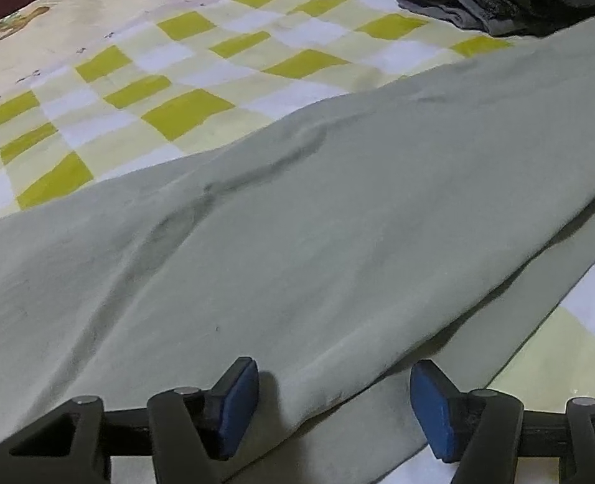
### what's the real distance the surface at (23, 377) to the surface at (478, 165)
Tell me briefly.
21.1 centimetres

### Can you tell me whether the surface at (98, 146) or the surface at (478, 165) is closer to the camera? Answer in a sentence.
The surface at (478, 165) is the nearer one.

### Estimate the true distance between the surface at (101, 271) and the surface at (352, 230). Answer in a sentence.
They're about 10.6 centimetres apart.

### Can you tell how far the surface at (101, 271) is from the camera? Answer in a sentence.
That's 18.5 centimetres.

